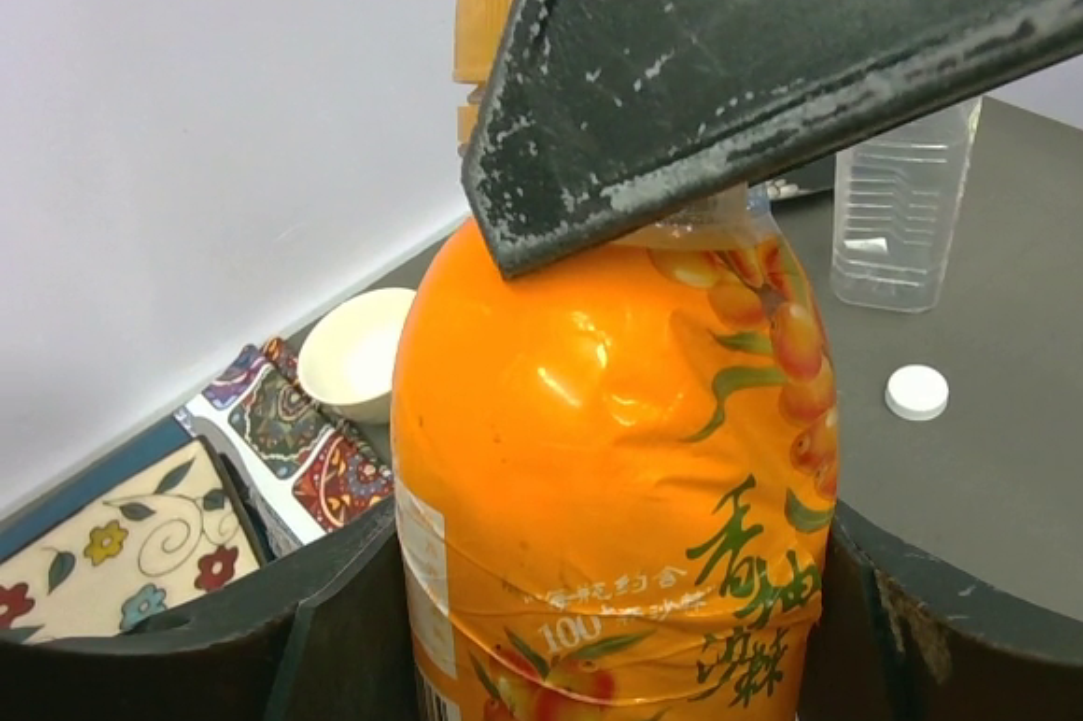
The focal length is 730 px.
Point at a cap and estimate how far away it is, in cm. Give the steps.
Location: (919, 391)
Edges: (886, 392), (947, 392)
Span in pixels = 947 - 886 = 61 px
Actual span ~ 4.0 cm
Depth = focal length * actual span / span in pixels = 730 * 4.0 / 61 = 47.9 cm
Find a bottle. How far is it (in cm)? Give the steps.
Location: (902, 180)
Edges: (835, 185), (958, 210)
Span in pixels = sqrt((958 - 835)**2 + (210 - 185)**2) = 126 px
Actual span ~ 8.1 cm
Depth = focal length * actual span / span in pixels = 730 * 8.1 / 126 = 46.9 cm
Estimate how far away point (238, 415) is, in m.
0.63
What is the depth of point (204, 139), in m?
0.58
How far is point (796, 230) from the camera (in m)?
0.63
